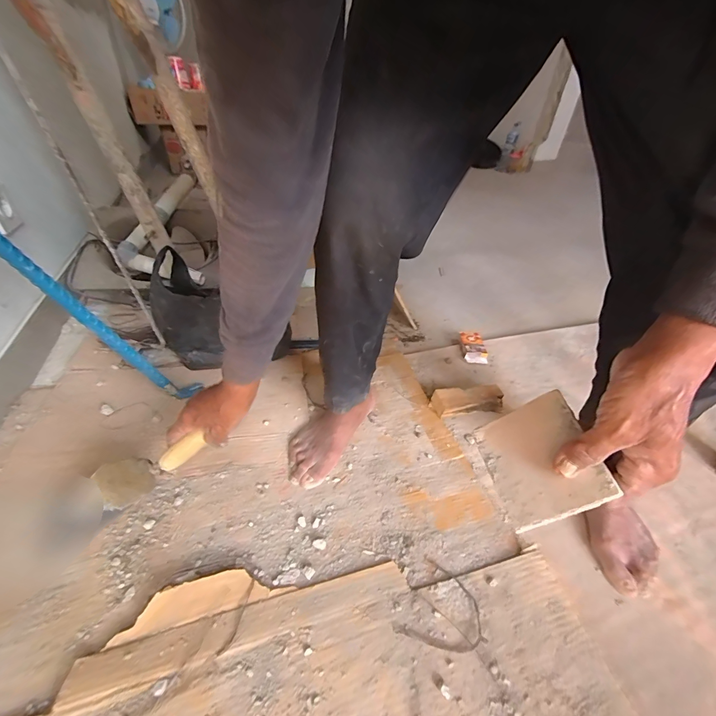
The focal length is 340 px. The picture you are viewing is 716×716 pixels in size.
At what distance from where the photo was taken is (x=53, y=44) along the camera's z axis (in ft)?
1.78

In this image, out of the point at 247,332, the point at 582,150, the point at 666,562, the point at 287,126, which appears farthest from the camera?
the point at 582,150

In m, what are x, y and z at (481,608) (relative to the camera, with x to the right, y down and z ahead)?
(0.160, 0.325, 0.446)

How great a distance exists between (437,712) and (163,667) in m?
0.30

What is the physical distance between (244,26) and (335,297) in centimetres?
24.8

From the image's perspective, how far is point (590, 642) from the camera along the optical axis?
1.385ft

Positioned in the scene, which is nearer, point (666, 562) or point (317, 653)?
point (317, 653)

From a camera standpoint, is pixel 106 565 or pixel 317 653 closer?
pixel 317 653

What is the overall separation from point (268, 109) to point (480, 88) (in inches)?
9.41

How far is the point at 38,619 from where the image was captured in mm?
420

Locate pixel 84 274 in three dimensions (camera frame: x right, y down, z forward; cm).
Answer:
(-68.8, -20.9, 86.3)

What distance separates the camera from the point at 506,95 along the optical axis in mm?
359

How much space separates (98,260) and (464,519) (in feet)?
3.49

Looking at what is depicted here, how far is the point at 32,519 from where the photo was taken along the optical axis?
0.50 metres

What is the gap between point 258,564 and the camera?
476 mm

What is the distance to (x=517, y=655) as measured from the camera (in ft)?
1.35

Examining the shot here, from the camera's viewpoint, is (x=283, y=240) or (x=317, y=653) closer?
(x=283, y=240)

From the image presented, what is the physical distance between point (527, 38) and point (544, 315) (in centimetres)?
86.6

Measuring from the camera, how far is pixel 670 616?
0.46m

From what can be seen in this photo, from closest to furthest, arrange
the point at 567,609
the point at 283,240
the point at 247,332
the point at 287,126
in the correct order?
the point at 287,126, the point at 283,240, the point at 247,332, the point at 567,609

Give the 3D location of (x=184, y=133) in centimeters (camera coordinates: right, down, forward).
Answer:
(-36.6, -47.4, 72.6)

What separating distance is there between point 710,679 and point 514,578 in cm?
23.0

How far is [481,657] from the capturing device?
40.7 centimetres
